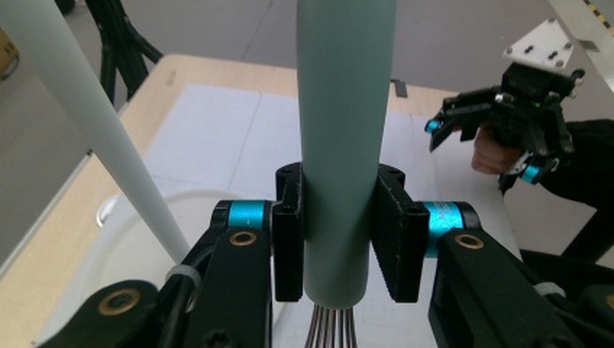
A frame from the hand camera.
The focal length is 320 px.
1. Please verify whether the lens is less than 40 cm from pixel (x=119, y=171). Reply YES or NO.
YES
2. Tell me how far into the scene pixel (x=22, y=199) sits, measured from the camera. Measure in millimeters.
Its depth is about 1052 mm.
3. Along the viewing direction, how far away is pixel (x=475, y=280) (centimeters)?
It's roughly 5.6 cm from the lens.
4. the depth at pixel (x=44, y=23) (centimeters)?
Estimated at 11.1 cm.
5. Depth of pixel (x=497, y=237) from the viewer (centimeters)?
The camera is 40.3 cm from pixel (x=497, y=237).
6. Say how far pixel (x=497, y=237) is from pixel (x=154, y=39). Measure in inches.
Best guess: 72.6 in.
